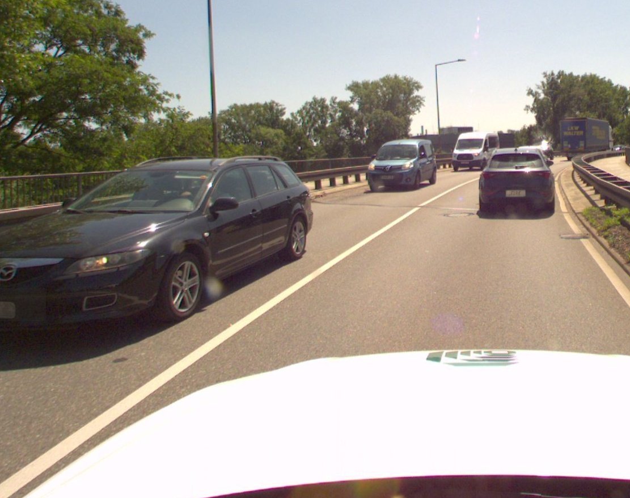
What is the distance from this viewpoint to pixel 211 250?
20.0 feet

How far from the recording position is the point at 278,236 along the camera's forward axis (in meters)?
7.39

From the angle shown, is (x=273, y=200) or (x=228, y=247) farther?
(x=273, y=200)

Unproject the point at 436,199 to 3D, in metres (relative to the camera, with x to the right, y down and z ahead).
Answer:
(3.43, -1.27, 15.27)

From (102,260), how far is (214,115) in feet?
48.9

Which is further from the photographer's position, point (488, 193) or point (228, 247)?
point (488, 193)

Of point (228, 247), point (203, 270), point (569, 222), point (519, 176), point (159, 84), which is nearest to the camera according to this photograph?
point (203, 270)

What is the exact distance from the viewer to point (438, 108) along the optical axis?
43.8 metres

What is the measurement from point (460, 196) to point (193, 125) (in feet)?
31.0

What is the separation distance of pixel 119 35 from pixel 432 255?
618 inches

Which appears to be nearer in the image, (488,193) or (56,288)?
(56,288)

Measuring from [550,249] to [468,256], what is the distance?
1.21m

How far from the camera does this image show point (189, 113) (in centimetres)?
2000

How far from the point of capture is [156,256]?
547 cm

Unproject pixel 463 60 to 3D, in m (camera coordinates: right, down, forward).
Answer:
(11.90, -14.92, 42.05)

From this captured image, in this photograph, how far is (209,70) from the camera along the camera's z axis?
19.2 meters

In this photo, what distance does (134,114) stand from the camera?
20.1m

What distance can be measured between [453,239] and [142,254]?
5.03m

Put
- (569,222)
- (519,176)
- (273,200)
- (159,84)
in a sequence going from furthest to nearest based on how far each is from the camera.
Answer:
(159,84)
(519,176)
(569,222)
(273,200)

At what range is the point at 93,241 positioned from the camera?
5499mm

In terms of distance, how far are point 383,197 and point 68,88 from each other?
926 centimetres

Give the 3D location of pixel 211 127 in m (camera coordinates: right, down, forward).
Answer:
(-3.39, -4.16, 20.14)

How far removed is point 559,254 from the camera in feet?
23.4
